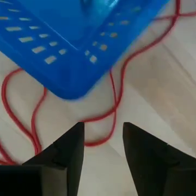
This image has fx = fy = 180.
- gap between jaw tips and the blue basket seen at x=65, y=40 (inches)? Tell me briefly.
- Something like 2.5 in.
